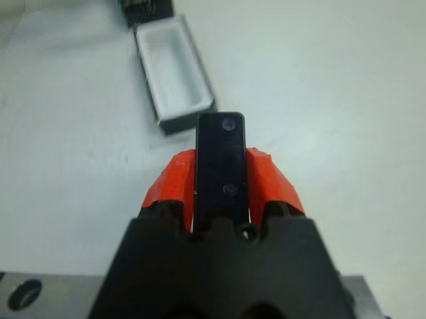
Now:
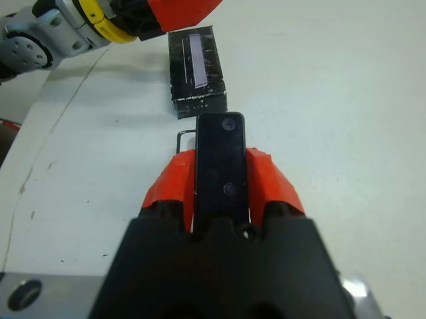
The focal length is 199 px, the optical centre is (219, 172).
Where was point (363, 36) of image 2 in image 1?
out of view
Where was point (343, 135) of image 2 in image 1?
[284, 22]
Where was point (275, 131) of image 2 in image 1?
[226, 28]
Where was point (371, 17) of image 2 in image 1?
out of view
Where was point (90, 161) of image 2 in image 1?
[47, 87]
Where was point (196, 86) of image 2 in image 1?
out of view
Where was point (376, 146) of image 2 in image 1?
[311, 26]
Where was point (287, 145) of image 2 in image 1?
[240, 37]
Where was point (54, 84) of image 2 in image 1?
out of view
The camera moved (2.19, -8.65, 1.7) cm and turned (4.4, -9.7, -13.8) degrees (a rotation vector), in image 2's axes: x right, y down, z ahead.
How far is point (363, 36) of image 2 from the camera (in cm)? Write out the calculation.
Same point in image 1: out of view, so can't triangulate
Estimated depth ≈ 25.6 cm
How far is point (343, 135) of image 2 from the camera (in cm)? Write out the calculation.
Same point in image 1: (284, 22)
Lens distortion: small
Corrected for the turn = (284, 22) rotated by (-4.4, 9.7, 13.8) degrees = (354, 57)
Parallax in y = 57 − 135 = -78 px
Pixels from centre = 57 − 172 = -115 px
Depth = (focal length × move down − pixels from centre × move ahead) ÷ parallax = (199 × (-8.65) − (-115) × 1.7) ÷ (-78) = (-1721.35 − (-195.5)) ÷ (-78) = -1525.85 ÷ (-78) = 19.6 cm
